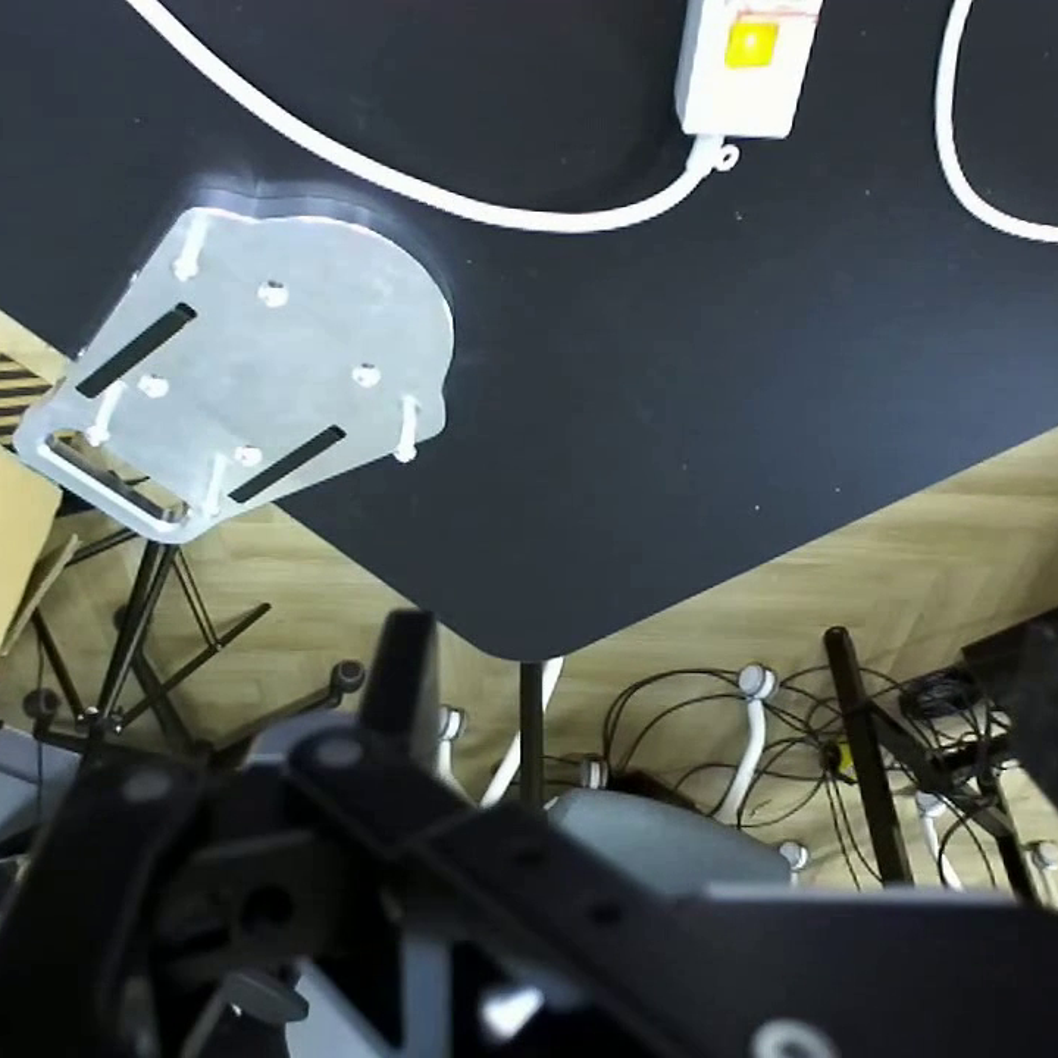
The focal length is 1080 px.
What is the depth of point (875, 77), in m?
0.507
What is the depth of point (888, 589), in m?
1.964
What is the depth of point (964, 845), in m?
2.382
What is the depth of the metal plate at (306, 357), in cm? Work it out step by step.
True size ≈ 16.4 cm
Edges: (128, 289), (355, 466)
Apparent size = √((355 − 128)² + (466 − 289)²) = 288 px
Distance = focal length × true size ÷ apparent size = 1080 × 16.4 ÷ 288 = 61.5 cm
